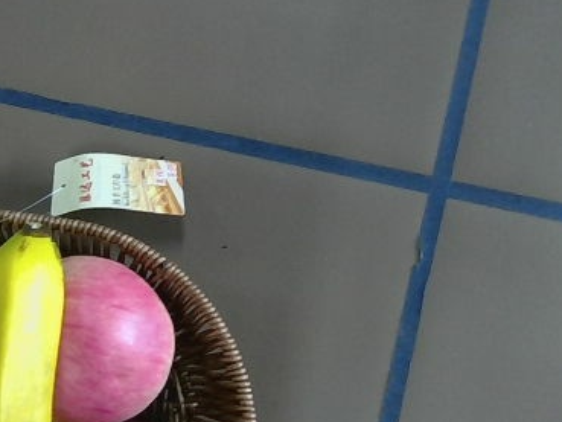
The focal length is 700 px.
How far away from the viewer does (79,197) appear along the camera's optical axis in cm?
37.5

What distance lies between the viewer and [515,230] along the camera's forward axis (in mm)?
399

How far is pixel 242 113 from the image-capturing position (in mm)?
413

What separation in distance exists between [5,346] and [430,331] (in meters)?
0.226

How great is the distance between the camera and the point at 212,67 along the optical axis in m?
0.417

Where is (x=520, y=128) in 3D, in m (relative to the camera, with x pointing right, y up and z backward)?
(0.132, 0.046, -0.404)

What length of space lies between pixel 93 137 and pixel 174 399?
161 millimetres

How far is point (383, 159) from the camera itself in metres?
0.406

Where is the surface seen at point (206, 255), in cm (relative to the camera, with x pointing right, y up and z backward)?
(-4.3, -2.6, -40.7)

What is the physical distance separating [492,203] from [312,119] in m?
0.110

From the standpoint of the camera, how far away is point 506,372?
0.393m

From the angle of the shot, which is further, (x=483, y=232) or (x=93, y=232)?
(x=483, y=232)

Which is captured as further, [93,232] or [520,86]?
[520,86]

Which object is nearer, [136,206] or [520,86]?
[136,206]

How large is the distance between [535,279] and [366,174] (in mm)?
107

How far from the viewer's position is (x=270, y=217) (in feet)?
1.334

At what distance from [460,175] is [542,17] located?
3.97 inches

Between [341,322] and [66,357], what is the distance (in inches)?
6.16

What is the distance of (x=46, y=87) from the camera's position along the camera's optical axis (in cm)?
42.1

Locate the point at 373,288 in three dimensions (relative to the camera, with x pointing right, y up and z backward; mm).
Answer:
(52, -43, -400)

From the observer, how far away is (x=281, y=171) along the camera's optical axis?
409 mm
